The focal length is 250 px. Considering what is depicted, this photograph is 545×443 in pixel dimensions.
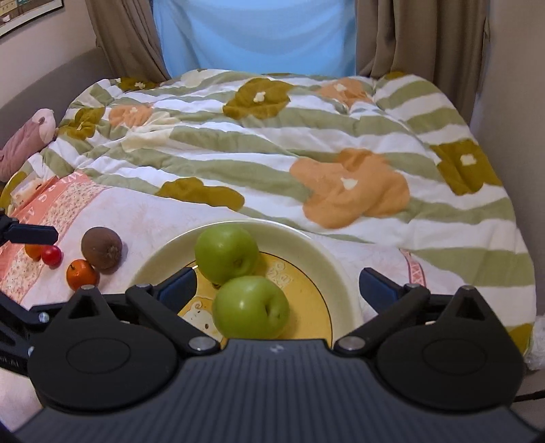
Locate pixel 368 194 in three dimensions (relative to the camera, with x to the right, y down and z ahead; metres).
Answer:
(0.199, -0.034, 0.523)

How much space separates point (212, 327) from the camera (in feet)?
0.637

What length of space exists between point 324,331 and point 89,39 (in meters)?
1.939

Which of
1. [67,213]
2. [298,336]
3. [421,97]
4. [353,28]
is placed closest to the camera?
[298,336]

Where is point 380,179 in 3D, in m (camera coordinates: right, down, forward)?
(0.236, -0.068, 0.538)

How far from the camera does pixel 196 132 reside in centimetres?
74.0

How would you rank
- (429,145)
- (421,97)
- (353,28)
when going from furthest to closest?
(353,28) → (421,97) → (429,145)

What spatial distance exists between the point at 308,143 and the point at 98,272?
569 mm

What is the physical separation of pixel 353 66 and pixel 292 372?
1.419 meters

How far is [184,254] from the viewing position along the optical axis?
23.2 centimetres

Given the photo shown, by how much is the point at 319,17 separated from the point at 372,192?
3.427 feet

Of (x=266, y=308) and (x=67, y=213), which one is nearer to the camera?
(x=266, y=308)

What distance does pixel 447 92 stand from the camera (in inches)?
35.99

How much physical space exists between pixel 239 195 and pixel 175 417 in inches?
21.23

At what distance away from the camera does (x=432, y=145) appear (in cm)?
64.5

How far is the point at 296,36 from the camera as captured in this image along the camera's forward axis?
1100 millimetres

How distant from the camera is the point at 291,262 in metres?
0.227

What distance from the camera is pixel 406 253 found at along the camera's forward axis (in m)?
0.258

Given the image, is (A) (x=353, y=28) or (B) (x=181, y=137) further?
(A) (x=353, y=28)

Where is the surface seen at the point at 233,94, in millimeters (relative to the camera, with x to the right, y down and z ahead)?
(-159, -432, 883)

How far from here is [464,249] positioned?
380 mm

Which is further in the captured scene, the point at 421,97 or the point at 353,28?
the point at 353,28

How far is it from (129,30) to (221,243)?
5.133 feet
